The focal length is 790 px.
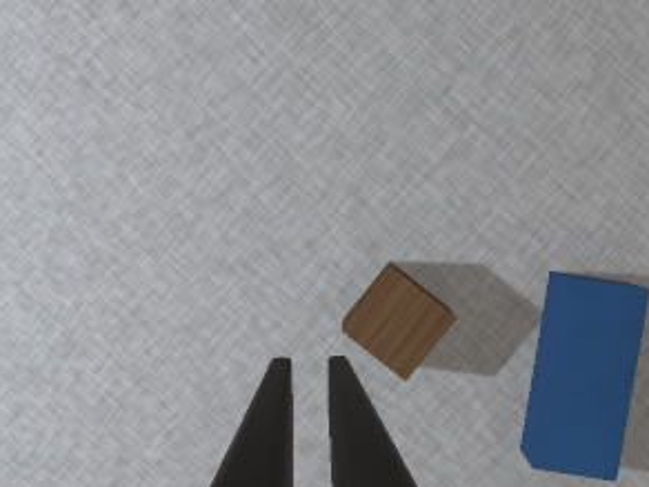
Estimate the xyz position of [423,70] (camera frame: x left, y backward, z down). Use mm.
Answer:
(-52, -421, -92)

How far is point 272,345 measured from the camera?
43.3cm

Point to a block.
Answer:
(583,374)

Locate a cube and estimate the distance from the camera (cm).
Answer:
(398,321), 38.9 cm

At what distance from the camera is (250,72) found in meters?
0.425

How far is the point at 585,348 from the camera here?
1.296 feet

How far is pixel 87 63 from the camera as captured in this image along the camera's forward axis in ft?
1.406

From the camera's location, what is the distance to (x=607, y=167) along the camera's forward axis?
0.420 metres

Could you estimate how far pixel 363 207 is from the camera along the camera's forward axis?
1.400ft

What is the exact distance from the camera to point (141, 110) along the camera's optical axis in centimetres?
42.9

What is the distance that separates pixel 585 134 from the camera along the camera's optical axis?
420mm
